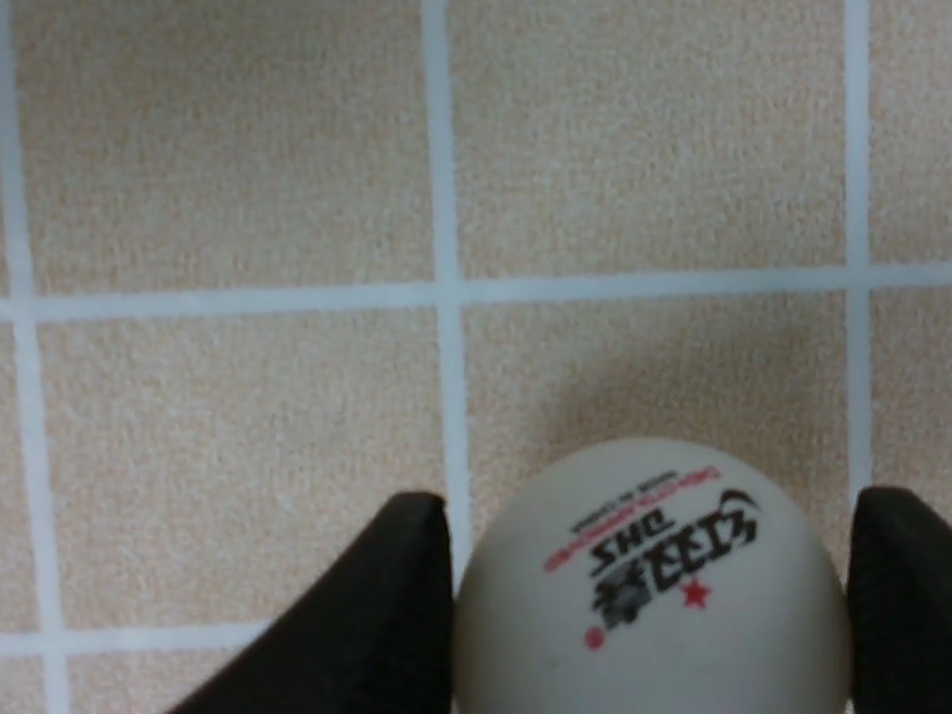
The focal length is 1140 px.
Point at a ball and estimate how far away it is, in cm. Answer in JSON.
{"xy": [649, 602], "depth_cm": 9.7}
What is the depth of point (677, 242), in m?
0.13
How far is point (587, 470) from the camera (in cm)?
11.0
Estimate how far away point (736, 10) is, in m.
0.13
